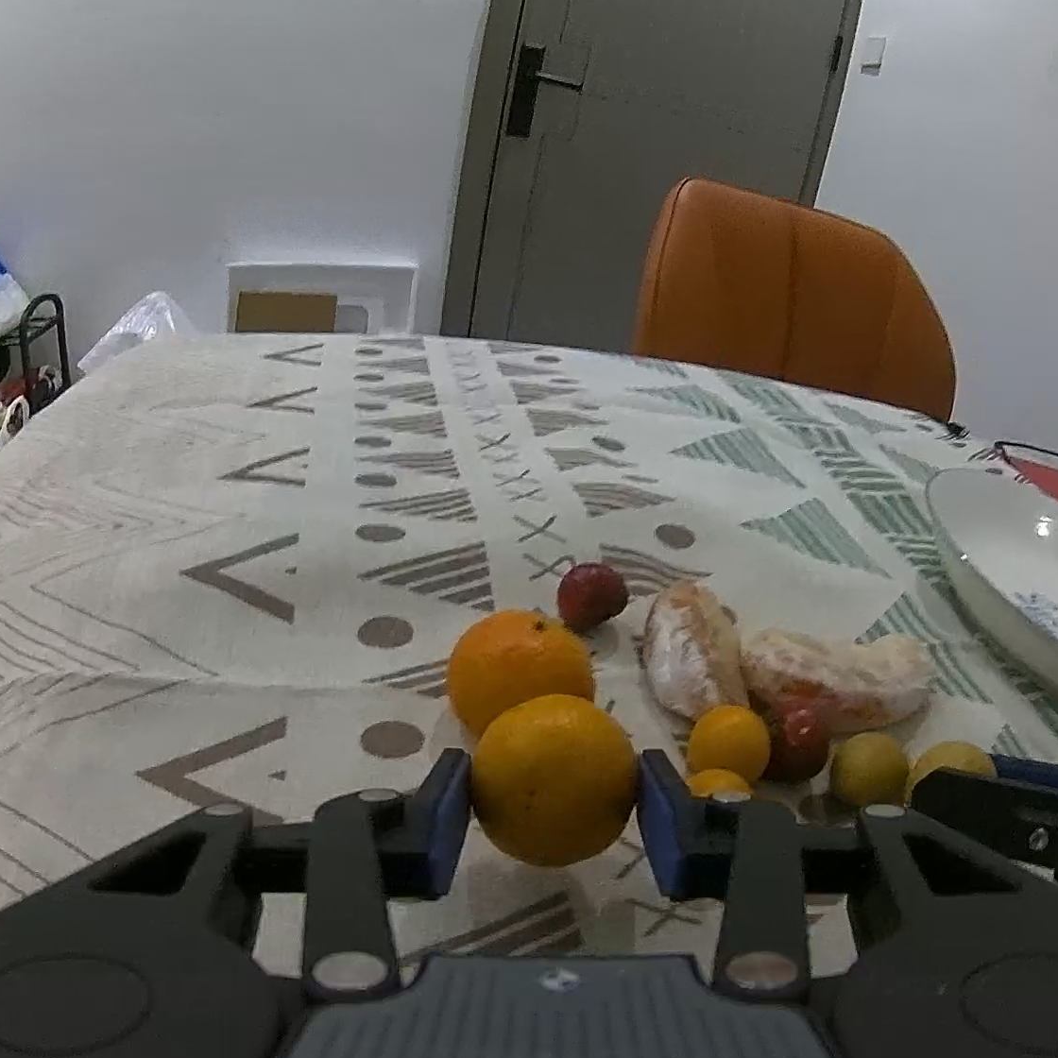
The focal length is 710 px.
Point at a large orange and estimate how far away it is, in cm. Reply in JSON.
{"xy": [554, 777], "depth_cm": 13.5}
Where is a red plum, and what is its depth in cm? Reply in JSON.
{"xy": [591, 595], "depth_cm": 24.5}
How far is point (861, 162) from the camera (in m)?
1.335
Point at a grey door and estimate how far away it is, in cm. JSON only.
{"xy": [648, 138], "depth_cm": 140.6}
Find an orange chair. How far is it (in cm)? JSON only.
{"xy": [796, 304], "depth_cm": 79.5}
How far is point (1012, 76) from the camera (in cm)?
82.6
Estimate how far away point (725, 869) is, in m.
0.099
